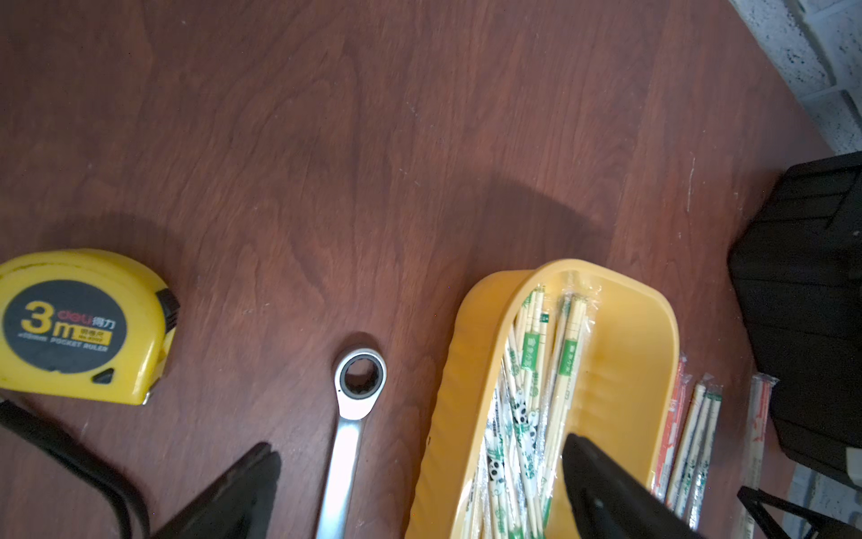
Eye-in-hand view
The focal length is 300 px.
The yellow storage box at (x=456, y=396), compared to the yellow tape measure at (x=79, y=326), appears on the right side in the image.
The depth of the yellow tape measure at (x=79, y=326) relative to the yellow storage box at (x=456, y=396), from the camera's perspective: closer.
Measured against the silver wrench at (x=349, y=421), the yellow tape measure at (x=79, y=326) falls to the left in the image.
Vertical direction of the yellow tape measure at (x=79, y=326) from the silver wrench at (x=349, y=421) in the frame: up
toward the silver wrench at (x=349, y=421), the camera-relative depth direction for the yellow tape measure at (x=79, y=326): farther
